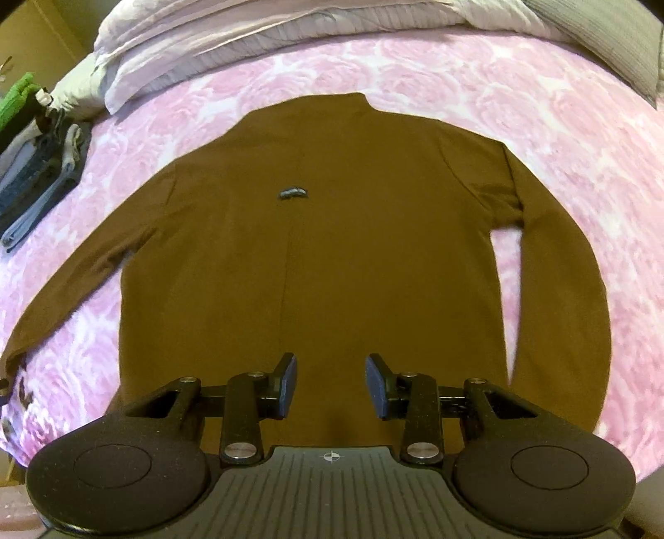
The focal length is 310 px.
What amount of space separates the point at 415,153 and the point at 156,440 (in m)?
0.356

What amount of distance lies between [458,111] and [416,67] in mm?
134

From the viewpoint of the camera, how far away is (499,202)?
278 mm

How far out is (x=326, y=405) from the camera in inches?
9.45

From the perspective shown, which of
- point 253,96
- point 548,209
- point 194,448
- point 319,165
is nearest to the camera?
point 194,448

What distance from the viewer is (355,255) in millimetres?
287

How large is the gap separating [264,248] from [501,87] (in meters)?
0.450

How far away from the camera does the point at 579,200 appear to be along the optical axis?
27.5 cm

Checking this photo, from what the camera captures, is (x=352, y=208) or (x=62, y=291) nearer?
(x=352, y=208)

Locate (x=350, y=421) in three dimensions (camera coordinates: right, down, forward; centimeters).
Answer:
(1.8, 10.7, 23.2)

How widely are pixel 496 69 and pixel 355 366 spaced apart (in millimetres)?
541

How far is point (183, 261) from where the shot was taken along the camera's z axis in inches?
12.62

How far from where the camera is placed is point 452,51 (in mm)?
414

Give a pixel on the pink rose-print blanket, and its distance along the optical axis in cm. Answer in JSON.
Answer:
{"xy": [477, 83], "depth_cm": 37.5}

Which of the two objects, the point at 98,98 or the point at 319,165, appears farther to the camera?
the point at 98,98

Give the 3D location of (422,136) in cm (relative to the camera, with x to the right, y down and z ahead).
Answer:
(11.5, -18.4, 33.4)

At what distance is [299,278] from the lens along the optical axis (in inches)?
11.37

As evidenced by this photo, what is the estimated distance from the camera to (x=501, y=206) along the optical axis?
27.7cm
